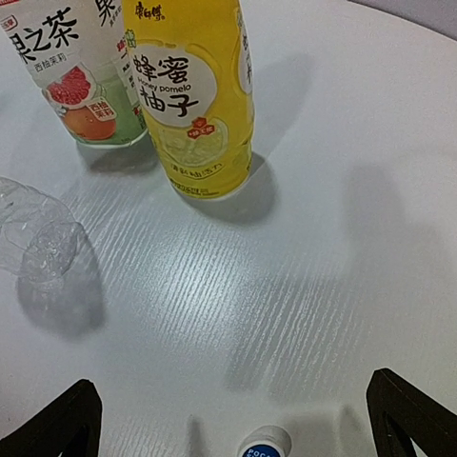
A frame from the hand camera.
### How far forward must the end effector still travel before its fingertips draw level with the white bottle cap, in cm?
3.5

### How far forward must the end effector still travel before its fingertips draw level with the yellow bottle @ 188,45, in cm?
9.0

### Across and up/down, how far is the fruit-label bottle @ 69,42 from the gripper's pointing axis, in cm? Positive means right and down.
(-9.5, -11.7)

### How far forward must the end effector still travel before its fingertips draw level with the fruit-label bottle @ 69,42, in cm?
14.1

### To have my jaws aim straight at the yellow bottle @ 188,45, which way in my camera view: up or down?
up

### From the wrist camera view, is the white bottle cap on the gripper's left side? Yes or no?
no

